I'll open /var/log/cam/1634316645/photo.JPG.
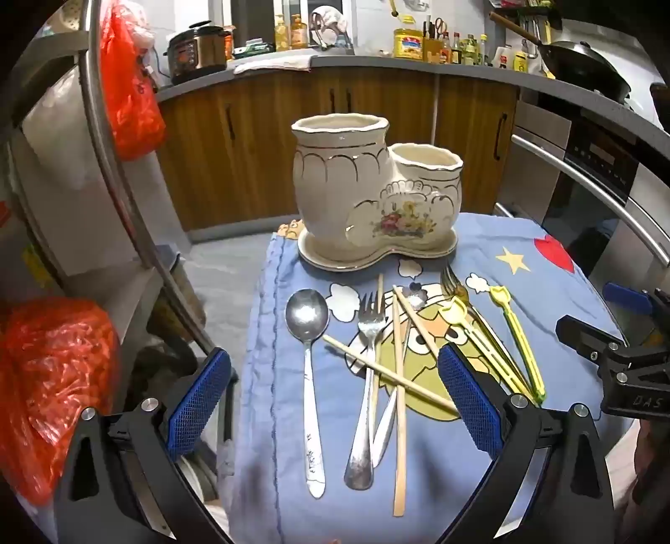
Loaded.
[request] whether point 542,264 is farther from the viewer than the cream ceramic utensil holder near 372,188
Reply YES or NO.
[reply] YES
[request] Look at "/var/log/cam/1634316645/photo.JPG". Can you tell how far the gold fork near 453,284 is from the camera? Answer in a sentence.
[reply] The camera is 24.5 cm from the gold fork near 453,284.
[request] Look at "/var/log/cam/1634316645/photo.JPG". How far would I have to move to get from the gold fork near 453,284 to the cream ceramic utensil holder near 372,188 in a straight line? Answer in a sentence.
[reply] I'd say 12.9 cm.
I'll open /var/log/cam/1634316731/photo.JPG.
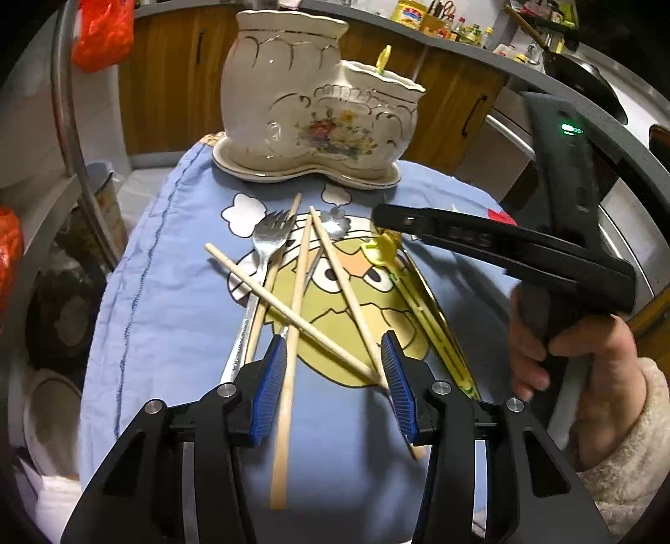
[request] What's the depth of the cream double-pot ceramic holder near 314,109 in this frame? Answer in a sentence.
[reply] I'd estimate 15.6 cm.
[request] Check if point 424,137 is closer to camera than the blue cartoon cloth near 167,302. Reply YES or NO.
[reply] NO
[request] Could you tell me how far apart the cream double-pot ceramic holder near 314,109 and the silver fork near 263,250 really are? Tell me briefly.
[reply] About 10.8 cm, straight-line.
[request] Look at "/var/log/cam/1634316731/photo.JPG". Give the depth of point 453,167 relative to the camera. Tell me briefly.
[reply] About 65.5 cm from the camera.
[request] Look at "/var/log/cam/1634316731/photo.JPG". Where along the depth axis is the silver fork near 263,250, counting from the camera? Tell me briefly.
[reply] Roughly 15.6 cm from the viewpoint.
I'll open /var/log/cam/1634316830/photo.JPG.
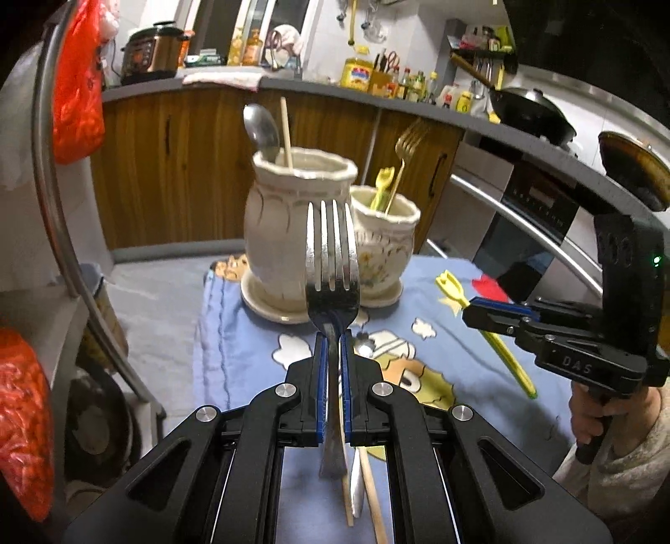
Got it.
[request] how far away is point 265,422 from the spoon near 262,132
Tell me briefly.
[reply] Best guess: 20.3 cm.
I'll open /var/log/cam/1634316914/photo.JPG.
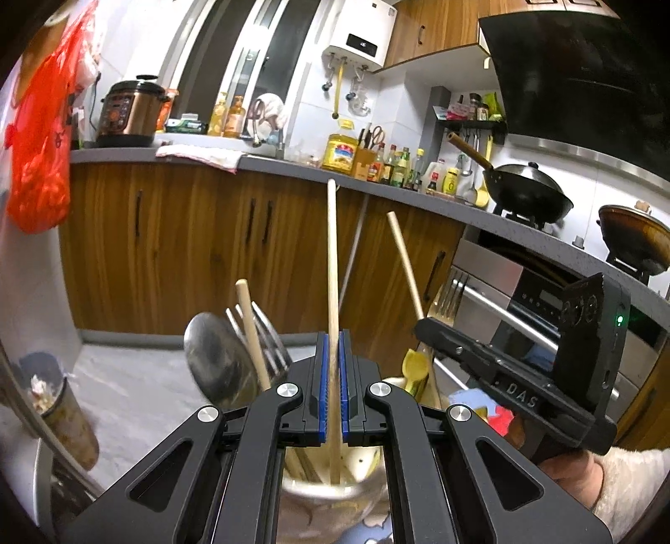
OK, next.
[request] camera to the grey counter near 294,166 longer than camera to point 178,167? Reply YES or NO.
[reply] YES
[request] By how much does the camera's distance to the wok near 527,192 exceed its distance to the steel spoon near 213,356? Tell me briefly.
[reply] Roughly 50.0 cm farther from the camera.
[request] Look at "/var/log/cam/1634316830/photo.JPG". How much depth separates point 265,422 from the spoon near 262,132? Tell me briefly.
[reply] Estimated 11.9 cm.
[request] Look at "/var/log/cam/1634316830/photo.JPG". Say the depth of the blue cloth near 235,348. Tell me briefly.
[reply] Approximately 21.3 cm.
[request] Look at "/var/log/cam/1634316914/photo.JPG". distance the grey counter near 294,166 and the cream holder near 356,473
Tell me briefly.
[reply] Just about 83.8 cm.
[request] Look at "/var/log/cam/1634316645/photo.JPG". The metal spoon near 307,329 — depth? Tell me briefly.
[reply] Depth: 22.0 cm.
